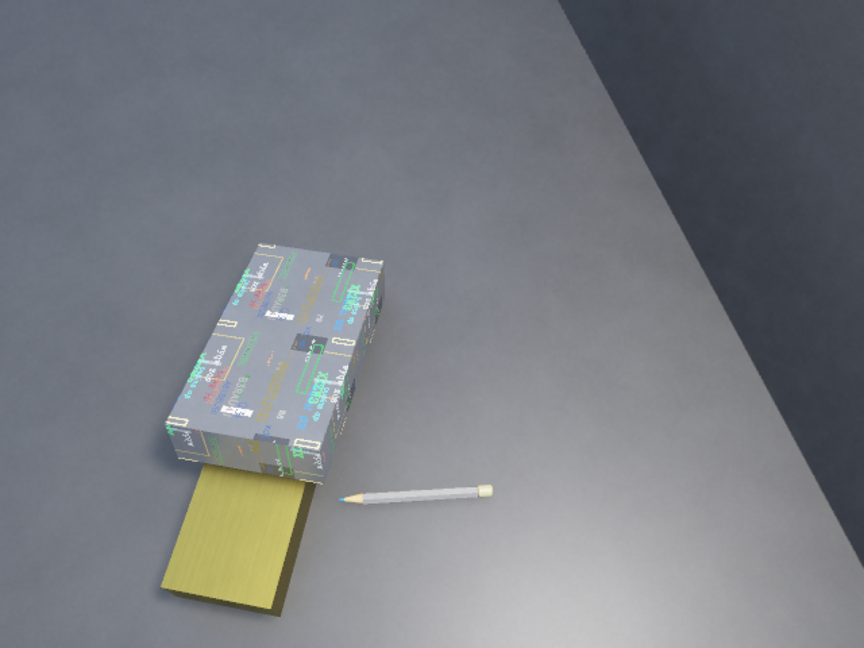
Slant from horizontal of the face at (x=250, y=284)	13°
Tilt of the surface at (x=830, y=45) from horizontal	90°
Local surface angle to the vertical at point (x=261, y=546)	90°
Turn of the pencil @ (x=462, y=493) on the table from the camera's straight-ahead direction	88°
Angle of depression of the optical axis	60°
